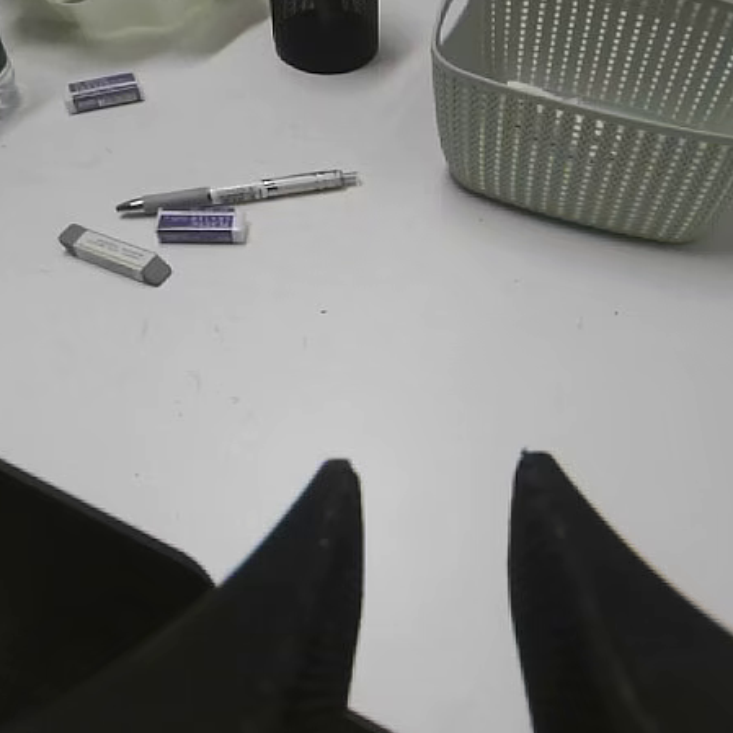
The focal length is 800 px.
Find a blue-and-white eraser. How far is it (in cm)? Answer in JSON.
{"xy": [116, 88], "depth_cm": 54.2}
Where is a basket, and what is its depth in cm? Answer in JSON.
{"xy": [626, 119], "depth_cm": 41.7}
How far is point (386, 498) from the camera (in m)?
0.375
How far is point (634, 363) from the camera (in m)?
0.433
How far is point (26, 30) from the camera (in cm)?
59.2
